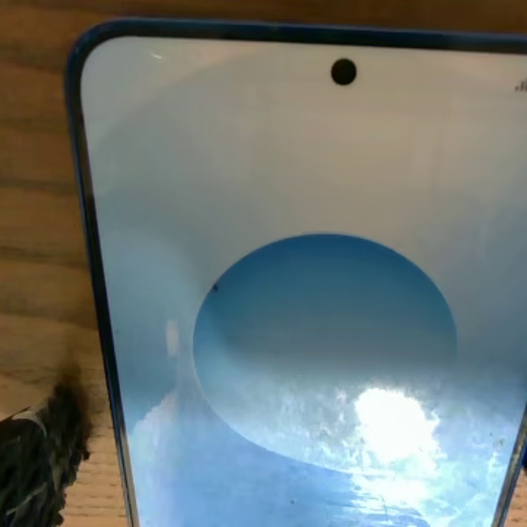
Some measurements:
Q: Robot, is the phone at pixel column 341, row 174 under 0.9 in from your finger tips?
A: No
